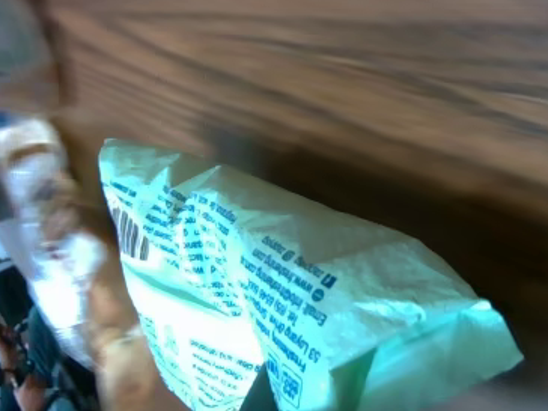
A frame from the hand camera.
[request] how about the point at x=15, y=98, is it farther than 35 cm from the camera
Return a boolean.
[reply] False
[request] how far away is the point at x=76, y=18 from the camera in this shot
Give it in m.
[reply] 0.21 m
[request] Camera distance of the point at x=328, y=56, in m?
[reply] 0.10 m
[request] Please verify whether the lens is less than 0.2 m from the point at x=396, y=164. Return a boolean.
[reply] True
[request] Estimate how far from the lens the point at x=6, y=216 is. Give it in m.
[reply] 0.62 m
